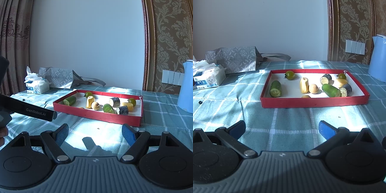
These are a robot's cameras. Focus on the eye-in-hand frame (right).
hey which is further back, the small tan fruit at (313, 88) or the tissue pack at (209, 78) Answer: tissue pack
Where along the depth axis is the green tomato at (290, 75), counting from the camera, in cm? Answer: 39.5
width check, the green tomato at (290, 75) vs 1.8 centimetres: is it wider
(Y/N) Answer: Y.
depth of the grey patterned bag at (234, 59)
[cm] Answer: 48.2
What distance is the red tray at (314, 102) from the camera at, in cm? Answer: 26.6
